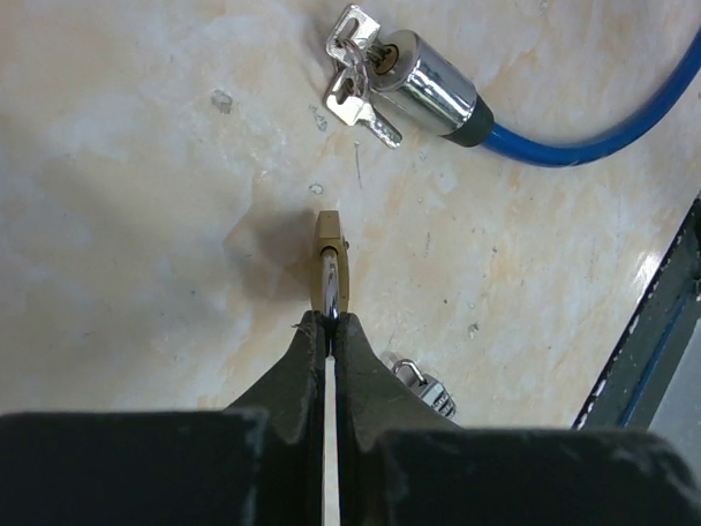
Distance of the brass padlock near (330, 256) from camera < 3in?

no

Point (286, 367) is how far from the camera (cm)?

10.0

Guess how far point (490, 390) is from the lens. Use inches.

11.4

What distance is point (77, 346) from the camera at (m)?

0.143

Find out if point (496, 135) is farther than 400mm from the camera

no

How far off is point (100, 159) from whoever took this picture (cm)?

13.8

